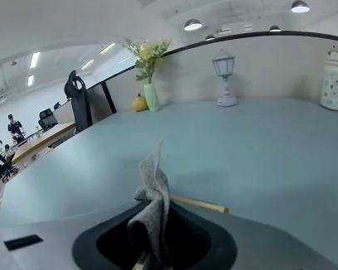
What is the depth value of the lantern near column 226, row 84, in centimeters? From the viewpoint of this photo, the lantern near column 226, row 84 is 39.5 cm away.
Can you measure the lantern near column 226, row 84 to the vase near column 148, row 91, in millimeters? The Euclidean distance from the lantern near column 226, row 84 to the vase near column 148, row 91 measures 306 mm.
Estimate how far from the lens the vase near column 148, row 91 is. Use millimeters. Seen from the camera, the vase near column 148, row 91 lies at a depth of 512 mm.
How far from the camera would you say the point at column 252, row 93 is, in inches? The point at column 252, row 93 lies at roughly 17.5 in from the camera.
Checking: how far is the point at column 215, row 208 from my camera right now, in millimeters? The camera is separated from the point at column 215, row 208 by 110 mm.
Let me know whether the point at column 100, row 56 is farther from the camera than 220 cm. yep
